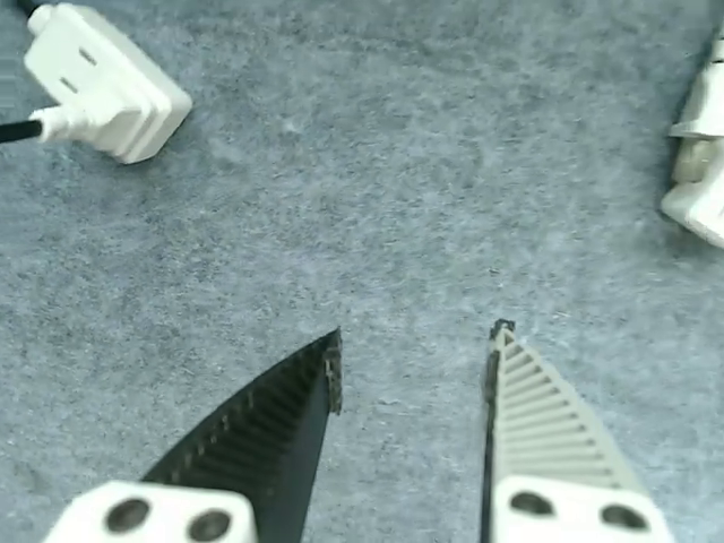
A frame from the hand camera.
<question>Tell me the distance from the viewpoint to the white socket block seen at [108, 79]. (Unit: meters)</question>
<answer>It's 0.167 m away.</answer>
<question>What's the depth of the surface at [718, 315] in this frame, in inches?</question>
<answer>The camera is 8.1 in from the surface at [718, 315].</answer>
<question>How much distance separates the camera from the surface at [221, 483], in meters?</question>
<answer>Around 0.082 m.</answer>
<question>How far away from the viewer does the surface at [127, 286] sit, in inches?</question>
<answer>Approximately 8.7 in.</answer>
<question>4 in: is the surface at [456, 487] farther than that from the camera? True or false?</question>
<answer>true</answer>
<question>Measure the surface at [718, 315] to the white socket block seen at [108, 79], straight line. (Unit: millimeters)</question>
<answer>It's about 243 mm.</answer>
